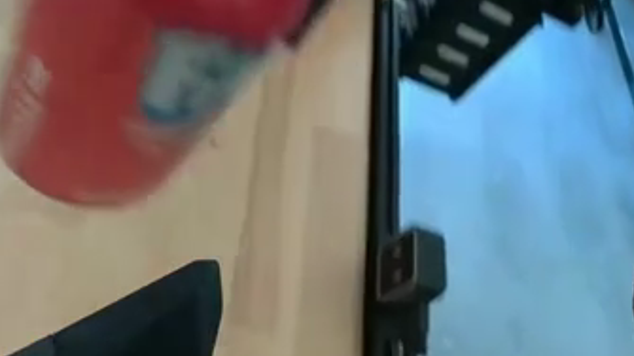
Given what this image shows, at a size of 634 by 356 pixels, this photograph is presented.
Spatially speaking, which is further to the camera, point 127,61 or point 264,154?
point 264,154

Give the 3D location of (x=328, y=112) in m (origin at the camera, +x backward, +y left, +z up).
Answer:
(-0.508, -0.010, 0.054)

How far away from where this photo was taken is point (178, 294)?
92mm

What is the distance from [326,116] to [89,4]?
0.343m

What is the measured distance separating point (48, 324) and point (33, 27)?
20.5 cm

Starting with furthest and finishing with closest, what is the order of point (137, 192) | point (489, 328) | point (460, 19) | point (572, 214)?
point (572, 214) → point (489, 328) → point (460, 19) → point (137, 192)

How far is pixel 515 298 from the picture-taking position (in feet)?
5.348

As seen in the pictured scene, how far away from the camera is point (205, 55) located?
0.568 feet

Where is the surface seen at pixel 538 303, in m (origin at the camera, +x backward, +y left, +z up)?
(-1.658, -0.617, -0.350)

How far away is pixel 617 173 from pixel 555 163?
0.334 meters

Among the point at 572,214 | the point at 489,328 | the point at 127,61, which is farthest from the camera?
the point at 572,214

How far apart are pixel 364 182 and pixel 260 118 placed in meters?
0.096

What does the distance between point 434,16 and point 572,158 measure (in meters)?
1.528

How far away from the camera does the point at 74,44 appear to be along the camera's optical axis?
7.05 inches

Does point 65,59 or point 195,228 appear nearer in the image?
point 65,59

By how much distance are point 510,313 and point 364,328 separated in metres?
1.292

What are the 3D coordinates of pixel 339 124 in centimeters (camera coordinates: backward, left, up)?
(-50.6, -2.0, 4.4)

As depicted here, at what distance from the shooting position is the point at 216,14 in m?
0.161

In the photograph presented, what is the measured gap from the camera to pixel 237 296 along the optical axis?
394mm

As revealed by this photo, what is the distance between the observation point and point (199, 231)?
15.88 inches

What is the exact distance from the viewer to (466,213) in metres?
1.711

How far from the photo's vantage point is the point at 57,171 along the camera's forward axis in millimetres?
223

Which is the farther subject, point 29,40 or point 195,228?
point 195,228
